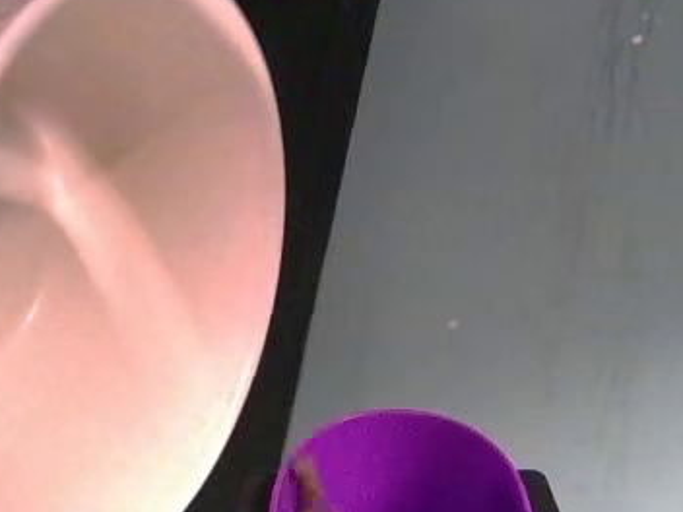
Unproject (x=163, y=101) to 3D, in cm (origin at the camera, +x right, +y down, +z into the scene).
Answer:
(-4.9, -4.3, 20.9)

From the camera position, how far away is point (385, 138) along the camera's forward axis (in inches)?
32.31

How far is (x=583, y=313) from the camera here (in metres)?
0.724

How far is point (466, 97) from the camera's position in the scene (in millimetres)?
804

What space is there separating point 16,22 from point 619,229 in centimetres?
69.0

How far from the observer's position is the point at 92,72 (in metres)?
0.198

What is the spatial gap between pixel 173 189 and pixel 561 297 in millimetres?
572

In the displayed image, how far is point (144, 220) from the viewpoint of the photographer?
231 mm

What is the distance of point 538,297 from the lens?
0.738 metres

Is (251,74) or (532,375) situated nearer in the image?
(251,74)

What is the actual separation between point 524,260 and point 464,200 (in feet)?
0.285

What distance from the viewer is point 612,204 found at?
737 millimetres

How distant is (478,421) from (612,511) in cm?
13.8

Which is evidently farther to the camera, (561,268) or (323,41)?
(561,268)

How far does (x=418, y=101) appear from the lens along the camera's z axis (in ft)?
2.687

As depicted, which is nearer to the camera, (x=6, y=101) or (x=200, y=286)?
(x=6, y=101)

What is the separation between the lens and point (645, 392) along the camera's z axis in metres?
0.695

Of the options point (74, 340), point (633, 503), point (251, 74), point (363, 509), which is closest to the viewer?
point (363, 509)

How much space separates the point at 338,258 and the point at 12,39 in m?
0.690

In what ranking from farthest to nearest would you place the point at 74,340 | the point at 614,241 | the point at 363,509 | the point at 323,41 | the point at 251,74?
the point at 614,241 → the point at 323,41 → the point at 74,340 → the point at 251,74 → the point at 363,509

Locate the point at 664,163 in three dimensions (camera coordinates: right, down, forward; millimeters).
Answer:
(312, -89, 732)

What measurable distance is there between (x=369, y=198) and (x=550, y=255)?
195 millimetres

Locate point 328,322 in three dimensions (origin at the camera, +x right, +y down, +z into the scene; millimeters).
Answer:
(-13, 68, 793)
